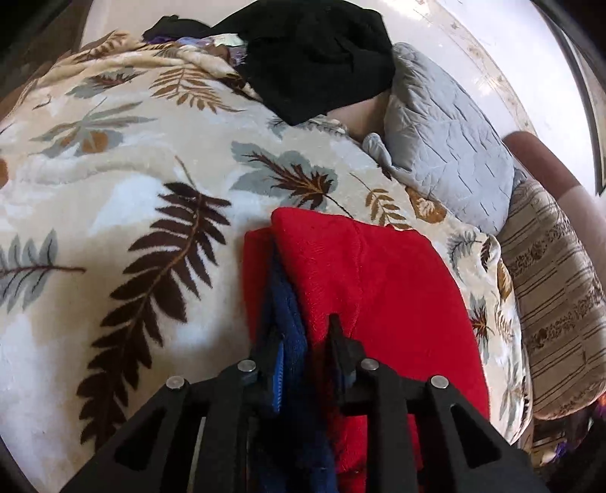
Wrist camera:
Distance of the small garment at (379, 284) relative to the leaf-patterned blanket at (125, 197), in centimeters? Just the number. 18.5
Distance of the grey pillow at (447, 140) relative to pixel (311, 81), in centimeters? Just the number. 30.7
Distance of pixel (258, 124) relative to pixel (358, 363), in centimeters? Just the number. 32.1
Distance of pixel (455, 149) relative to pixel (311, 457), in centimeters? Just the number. 57.3
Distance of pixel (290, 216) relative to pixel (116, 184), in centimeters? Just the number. 12.8
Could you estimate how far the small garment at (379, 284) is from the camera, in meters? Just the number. 0.157
